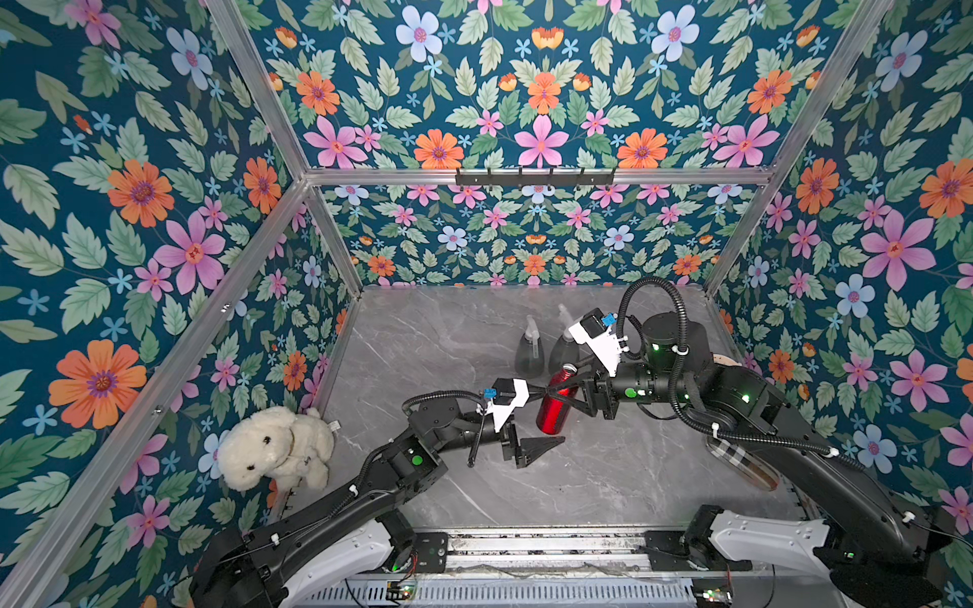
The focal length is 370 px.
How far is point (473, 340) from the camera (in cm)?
111.2
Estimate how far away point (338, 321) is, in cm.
118.4
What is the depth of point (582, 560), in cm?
74.7
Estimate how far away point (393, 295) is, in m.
1.247
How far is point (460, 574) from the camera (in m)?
0.730
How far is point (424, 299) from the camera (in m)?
1.213
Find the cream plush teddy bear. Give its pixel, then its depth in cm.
(271, 443), 73.5 cm
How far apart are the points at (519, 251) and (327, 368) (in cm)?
67.2
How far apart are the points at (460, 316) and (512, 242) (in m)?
0.276
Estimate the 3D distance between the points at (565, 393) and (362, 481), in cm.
31.6
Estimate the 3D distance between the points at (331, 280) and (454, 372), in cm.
48.8
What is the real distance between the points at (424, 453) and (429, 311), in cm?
66.2
